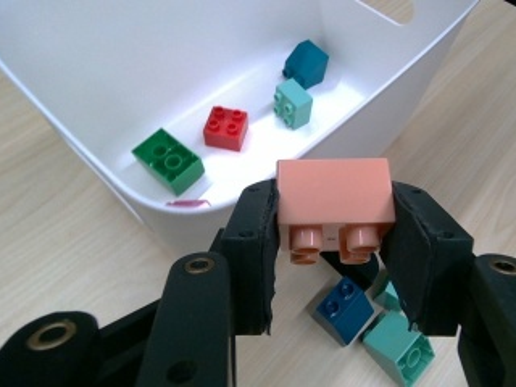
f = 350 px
[request] What distance is the dark blue brick at pixel x=344, y=308 from the camera at?
A. 33.1 centimeters B. 47.1 centimeters C. 23.3 centimeters
[reply] C. 23.3 centimeters
[request] what is distance of the salmon-pink brick at pixel x=332, y=200 to the camera
A. 15.3 centimeters B. 8.4 centimeters C. 4.6 centimeters
[reply] B. 8.4 centimeters
[request] Straight-line distance, the salmon-pink brick at pixel x=332, y=200 to the dark blue brick at pixel x=344, y=308?
A. 33.5 centimeters B. 133.5 centimeters C. 66.9 centimeters D. 16.8 centimeters
[reply] D. 16.8 centimeters
[request] Does a 7.2 centimeters opening suffice to grasp the dark blue brick at pixel x=344, y=308 across its width?
A. Yes B. No
[reply] A. Yes
